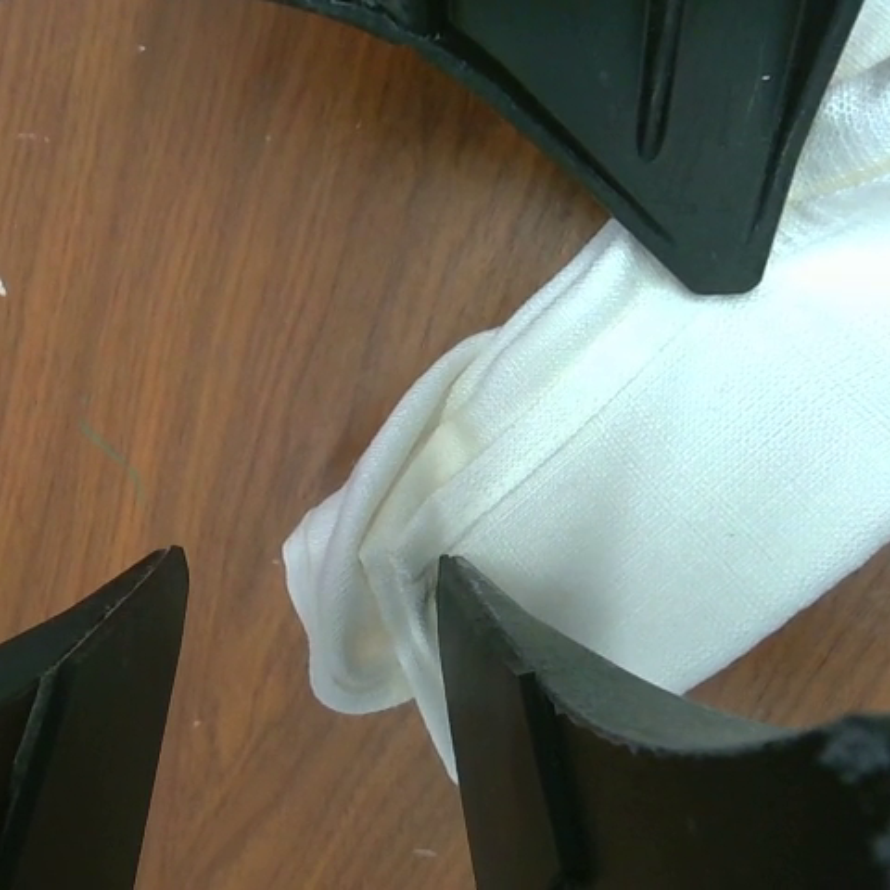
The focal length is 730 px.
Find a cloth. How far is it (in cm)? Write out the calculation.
Position in the image: (664, 464)
Edges: (560, 274), (824, 590)
Size in pixels = sqrt((824 - 560)^2 + (590 - 274)^2) = 412 px
Actual size: about 8.6 cm
Depth = focal length * actual size / size in pixels = 730 * 8.6 / 412 = 15.2 cm
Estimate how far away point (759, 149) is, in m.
0.118
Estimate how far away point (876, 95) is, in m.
0.116
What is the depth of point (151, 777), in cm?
12.2
